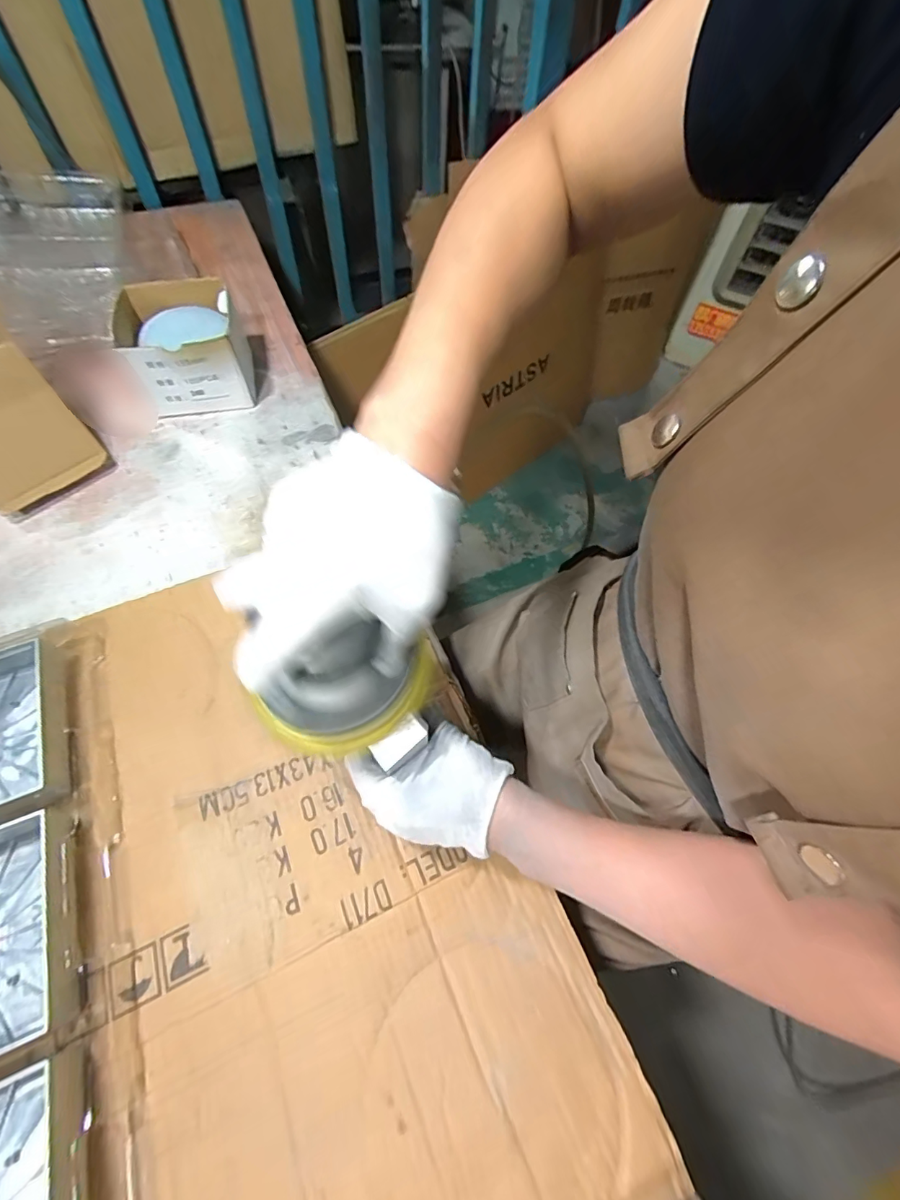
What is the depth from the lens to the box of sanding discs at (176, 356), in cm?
61.4
